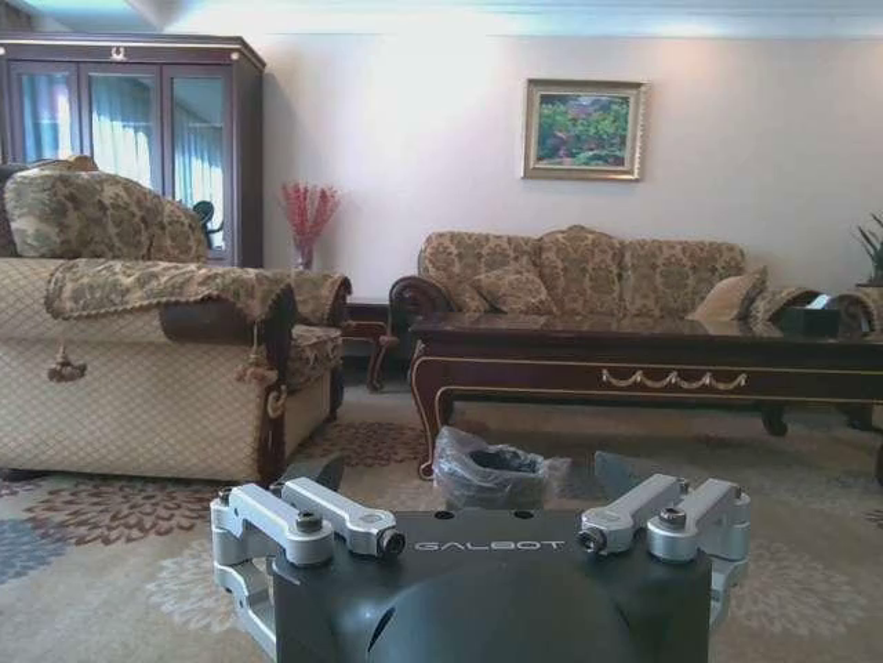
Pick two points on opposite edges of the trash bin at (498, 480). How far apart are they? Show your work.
Real span ≈ 23.7 cm
Edges: (434, 463), (546, 494)
Span in pixels = sqrt((546 - 434)^2 + (494 - 463)^2) = 116 px
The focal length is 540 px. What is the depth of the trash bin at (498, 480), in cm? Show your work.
Distance from the camera = focal length * real span / span in pixels = 540 * 23.7 / 116 = 110.3 cm
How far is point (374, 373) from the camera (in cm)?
304.6
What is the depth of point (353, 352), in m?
3.725
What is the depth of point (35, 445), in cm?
158.1
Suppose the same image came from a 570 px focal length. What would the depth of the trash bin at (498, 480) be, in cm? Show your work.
Distance from the camera = focal length * real span / span in pixels = 570 * 23.7 / 116 = 116.5 cm
